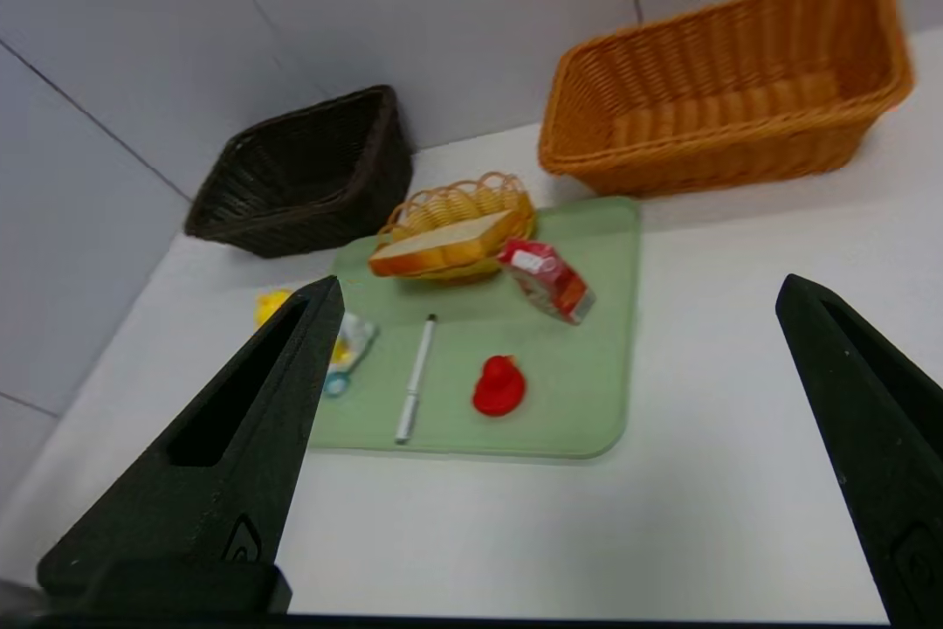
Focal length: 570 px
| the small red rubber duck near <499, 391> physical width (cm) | 4 |
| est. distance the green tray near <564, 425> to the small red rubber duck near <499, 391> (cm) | 6 |
